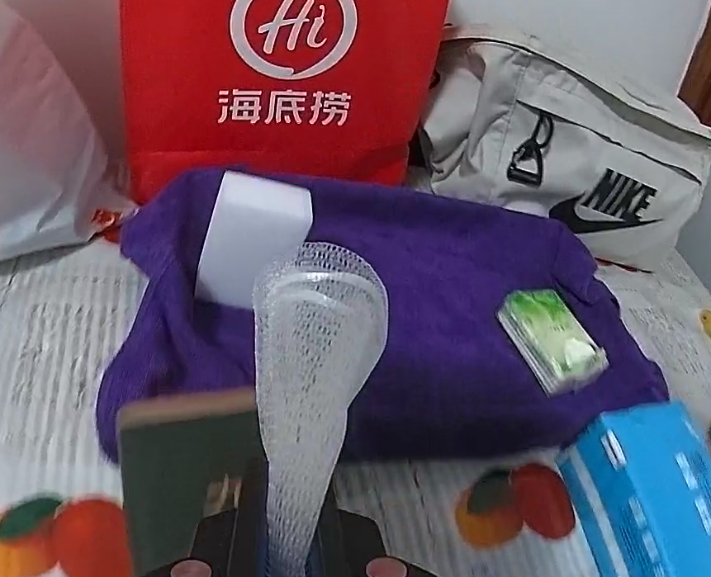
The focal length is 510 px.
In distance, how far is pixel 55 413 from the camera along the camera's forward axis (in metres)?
0.235

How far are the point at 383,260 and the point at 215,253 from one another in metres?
0.146

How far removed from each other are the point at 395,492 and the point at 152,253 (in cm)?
19.2

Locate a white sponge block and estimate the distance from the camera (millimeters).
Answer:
(254, 242), 274 millimeters

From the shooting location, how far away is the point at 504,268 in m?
0.419

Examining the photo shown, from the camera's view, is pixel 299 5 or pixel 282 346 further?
pixel 299 5

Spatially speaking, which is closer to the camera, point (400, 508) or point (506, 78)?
point (400, 508)

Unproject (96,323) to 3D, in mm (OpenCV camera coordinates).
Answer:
(-160, 19, 284)

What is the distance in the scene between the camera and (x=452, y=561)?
231mm

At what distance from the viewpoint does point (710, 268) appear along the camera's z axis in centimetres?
63.6

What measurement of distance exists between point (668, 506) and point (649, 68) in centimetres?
59.7

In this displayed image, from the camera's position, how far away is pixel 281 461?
0.322ft

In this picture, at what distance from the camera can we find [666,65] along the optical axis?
57.2cm

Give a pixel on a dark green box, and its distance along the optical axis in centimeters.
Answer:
(184,489), 16.5 centimeters

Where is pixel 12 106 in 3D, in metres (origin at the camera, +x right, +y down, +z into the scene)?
(-0.187, -0.110, 0.226)

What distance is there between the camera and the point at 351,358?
0.386 feet

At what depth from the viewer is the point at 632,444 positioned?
0.789 feet

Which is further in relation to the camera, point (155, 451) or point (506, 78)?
point (506, 78)

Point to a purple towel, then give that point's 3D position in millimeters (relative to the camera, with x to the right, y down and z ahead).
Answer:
[457, 300], at (75, 8, 372)

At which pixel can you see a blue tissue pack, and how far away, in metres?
(671, 539), 0.202 metres

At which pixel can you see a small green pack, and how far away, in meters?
[556, 341], 0.327 meters

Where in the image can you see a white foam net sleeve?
[312,366]

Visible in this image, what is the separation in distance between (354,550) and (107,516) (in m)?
0.178
